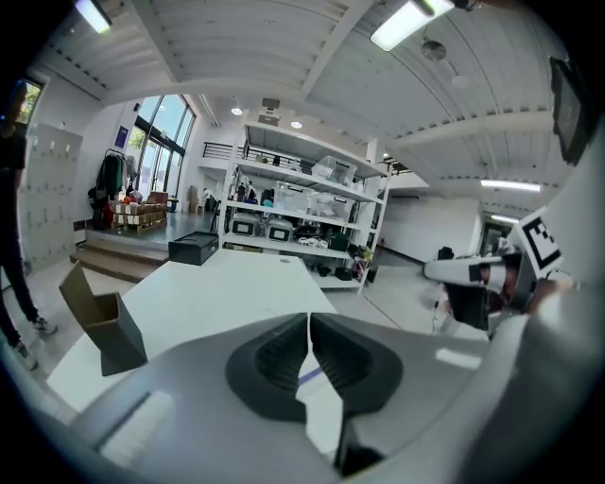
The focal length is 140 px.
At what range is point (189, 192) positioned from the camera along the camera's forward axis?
518.3cm

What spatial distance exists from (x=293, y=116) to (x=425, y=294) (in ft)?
27.298

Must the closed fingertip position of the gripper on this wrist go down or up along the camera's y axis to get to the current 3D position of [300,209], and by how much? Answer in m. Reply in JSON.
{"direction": "up", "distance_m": 0.411}

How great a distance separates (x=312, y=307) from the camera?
40.2 cm

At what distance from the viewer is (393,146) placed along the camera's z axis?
217.7cm

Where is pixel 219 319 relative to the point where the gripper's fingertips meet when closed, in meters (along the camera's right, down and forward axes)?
(-0.207, 0.127, 0.161)

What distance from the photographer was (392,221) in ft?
17.758

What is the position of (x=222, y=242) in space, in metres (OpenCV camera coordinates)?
(-0.844, 0.014, 1.302)

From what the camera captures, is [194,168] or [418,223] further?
[194,168]

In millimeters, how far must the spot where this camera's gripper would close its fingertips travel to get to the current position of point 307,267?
2096

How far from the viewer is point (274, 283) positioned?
1.642ft

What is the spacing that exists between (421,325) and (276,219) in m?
2.281

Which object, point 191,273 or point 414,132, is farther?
point 414,132

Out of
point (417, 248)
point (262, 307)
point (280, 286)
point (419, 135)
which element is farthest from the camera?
point (417, 248)

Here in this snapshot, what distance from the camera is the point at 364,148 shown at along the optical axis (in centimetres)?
680.8

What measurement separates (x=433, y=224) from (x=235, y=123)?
9505mm

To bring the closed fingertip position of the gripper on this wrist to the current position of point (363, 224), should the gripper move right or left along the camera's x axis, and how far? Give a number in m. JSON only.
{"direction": "right", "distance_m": 0.955}

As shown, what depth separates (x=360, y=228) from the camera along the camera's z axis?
1769 millimetres

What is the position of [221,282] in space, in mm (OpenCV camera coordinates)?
(-281, 136, 418)

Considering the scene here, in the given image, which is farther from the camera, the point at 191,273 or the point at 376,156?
the point at 376,156

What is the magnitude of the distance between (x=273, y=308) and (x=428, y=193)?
573.6 centimetres

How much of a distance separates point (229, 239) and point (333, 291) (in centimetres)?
154.0

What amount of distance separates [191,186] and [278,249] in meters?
6.603

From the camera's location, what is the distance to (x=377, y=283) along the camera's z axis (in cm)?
254.6

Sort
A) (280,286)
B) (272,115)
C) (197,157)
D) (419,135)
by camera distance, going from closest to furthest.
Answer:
(280,286) → (272,115) → (419,135) → (197,157)

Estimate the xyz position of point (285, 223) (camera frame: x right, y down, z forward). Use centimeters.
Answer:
(-24.5, -20.5, 163.6)

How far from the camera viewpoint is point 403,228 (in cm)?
495.9
